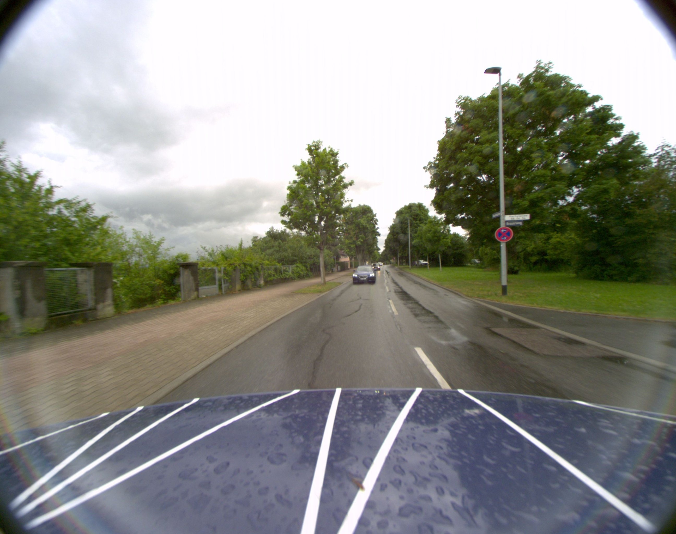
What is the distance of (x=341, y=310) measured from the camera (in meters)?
8.77

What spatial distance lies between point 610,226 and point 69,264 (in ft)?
73.6

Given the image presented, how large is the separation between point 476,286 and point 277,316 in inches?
445

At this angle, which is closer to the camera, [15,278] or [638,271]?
[15,278]

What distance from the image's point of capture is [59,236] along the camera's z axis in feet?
28.1

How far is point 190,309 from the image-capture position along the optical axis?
881cm

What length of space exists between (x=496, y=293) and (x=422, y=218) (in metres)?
32.8

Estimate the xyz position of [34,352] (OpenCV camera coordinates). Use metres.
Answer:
(-5.80, 1.57, 4.52)

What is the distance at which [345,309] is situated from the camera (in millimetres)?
8927

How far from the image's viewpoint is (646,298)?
7.80 meters

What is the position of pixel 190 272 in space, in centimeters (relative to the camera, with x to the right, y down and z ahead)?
(-632, 12, 1005)

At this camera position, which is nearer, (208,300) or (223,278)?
(208,300)

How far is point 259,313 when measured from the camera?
27.1 ft

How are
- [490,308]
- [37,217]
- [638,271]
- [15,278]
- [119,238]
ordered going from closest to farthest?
[15,278]
[37,217]
[490,308]
[638,271]
[119,238]

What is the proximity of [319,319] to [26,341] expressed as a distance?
6.49 m

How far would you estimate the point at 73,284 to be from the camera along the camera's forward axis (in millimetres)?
6701

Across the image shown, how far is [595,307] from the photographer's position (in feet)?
23.5

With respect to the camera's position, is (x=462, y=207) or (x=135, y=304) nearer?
(x=462, y=207)

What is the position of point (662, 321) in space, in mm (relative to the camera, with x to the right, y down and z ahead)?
(7741, 1249, 5689)

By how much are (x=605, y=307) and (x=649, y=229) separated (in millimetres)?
6650

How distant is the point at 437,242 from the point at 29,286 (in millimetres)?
28934

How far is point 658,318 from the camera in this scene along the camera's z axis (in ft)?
19.2

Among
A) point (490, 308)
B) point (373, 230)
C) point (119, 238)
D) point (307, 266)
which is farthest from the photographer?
point (373, 230)
